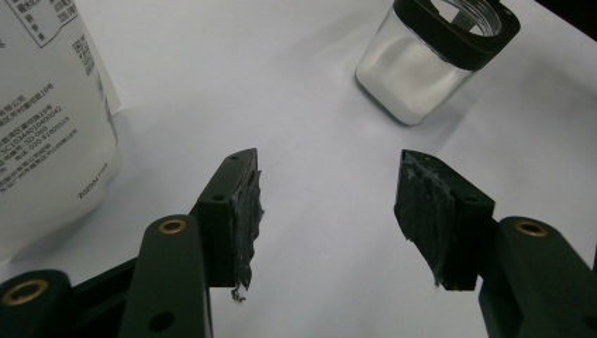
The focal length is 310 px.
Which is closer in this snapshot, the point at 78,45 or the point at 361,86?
the point at 78,45

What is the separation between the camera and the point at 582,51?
1.328ft

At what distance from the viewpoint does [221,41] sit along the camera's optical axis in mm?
239

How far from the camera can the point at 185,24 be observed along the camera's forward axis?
237mm

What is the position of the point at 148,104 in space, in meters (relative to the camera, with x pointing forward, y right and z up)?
(0.195, -0.096, 0.041)

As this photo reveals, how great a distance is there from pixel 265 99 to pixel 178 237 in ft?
0.555

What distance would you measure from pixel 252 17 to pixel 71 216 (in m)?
0.205

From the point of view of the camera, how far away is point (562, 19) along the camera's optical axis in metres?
0.439

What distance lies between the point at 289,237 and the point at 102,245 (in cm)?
9.6

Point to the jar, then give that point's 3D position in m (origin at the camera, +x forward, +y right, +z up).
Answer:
(435, 59), at (0.199, 0.090, 0.072)

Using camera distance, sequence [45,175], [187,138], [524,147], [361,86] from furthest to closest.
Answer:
[524,147] > [361,86] > [187,138] > [45,175]

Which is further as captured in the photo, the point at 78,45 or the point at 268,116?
the point at 268,116

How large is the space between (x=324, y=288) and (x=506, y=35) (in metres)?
0.194

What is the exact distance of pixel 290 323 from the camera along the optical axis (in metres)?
0.157

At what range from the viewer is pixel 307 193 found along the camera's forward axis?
0.643 feet

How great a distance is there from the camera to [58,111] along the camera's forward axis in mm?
109

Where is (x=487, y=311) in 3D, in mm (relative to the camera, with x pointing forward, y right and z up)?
(70, 44, -33)

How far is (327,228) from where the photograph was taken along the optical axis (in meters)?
0.188
